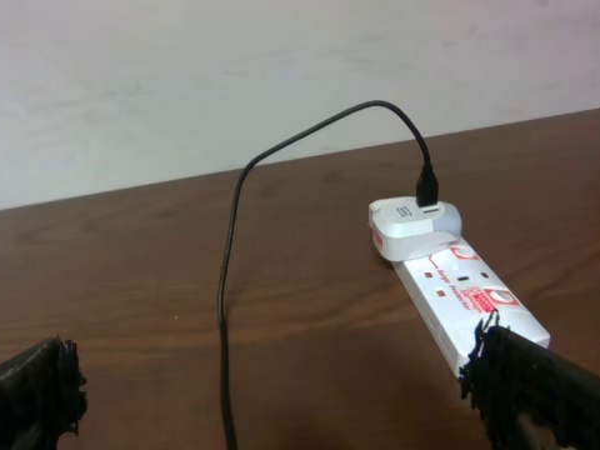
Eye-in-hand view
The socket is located 25.3 cm from the end effector's fingertips.
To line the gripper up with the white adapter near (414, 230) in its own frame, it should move 12.0 cm to the right and 7.1 cm down.
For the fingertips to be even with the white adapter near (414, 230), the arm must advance 22.6 cm.
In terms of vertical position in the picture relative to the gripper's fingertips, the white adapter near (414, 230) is further up.
